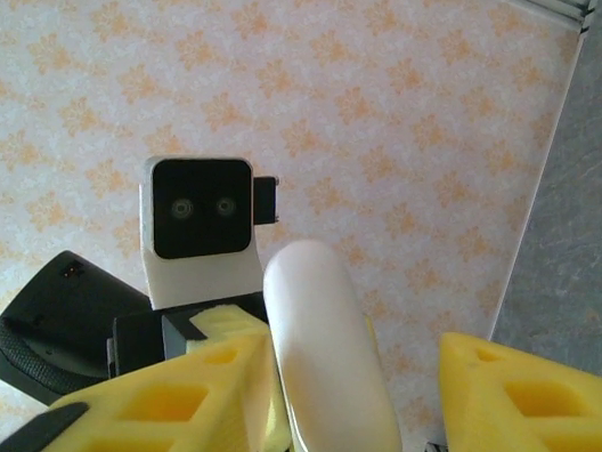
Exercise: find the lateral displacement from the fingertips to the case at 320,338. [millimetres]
7 mm to the left
